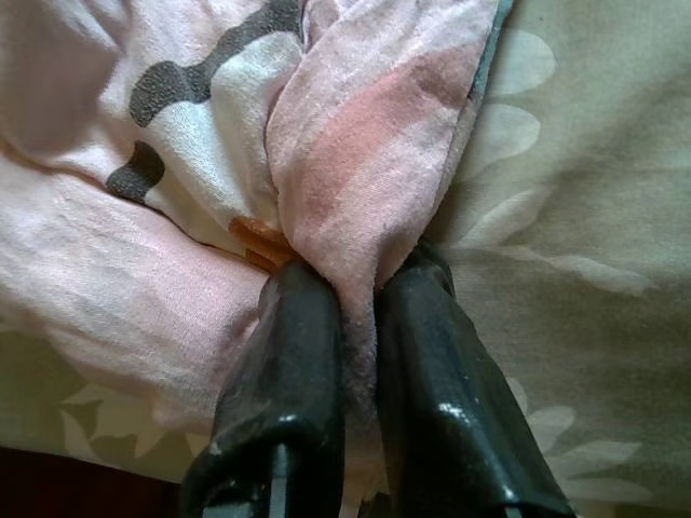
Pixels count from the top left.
1. Checking: how far is point (519, 340) from my camera right now, in cm?
~9.6 cm.
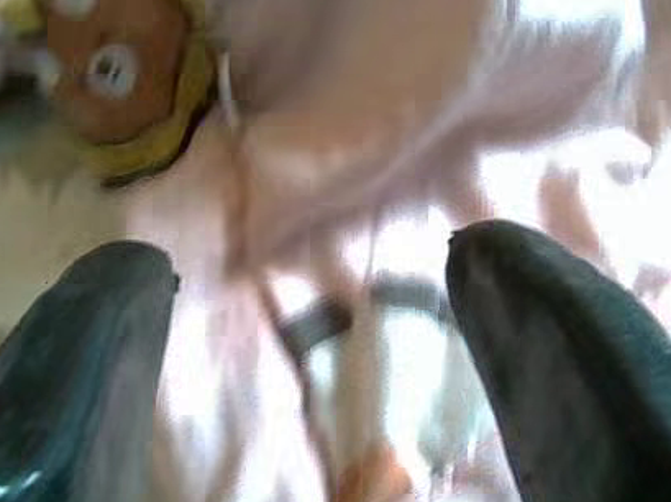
2. Checking: how far is point (186, 179) from my camera right now, in cm?
~16.6 cm.
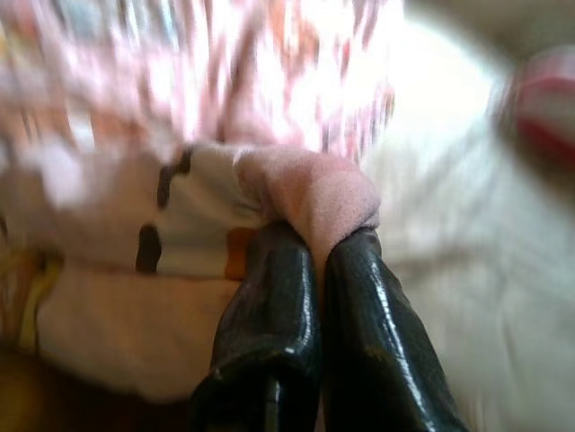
3. Checking: how far is point (314, 250) from my camera right now, in cm?
~6.9 cm.
